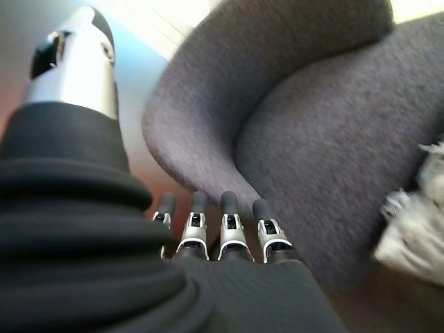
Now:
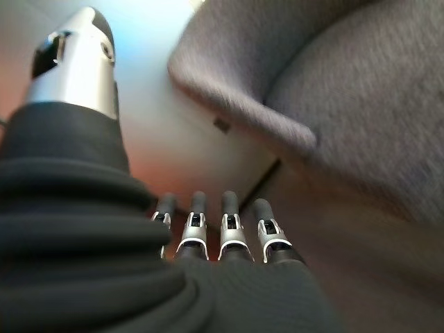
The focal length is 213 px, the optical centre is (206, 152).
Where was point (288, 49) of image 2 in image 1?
[255, 94]
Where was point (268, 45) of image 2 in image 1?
[236, 92]
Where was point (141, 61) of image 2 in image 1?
[121, 109]
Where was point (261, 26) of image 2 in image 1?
[229, 76]
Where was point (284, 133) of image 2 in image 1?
hidden
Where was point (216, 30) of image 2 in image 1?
[187, 81]
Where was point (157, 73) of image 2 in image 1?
[137, 118]
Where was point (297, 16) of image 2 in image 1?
[260, 66]
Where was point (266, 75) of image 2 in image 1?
[237, 119]
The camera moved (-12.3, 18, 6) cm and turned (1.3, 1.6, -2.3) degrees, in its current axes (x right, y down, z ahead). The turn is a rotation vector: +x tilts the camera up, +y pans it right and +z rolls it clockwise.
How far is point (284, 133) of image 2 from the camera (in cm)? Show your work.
Same point in image 1: hidden, so can't triangulate
Depth by eye: about 45.9 cm
